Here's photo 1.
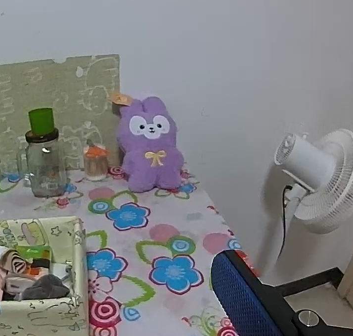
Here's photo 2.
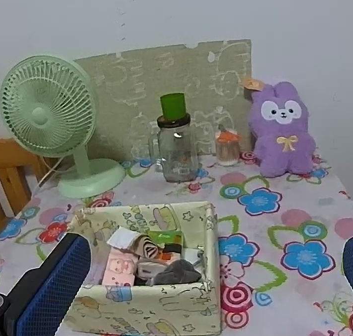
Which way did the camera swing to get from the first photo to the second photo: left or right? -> left
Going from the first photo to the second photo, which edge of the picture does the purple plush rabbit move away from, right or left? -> left
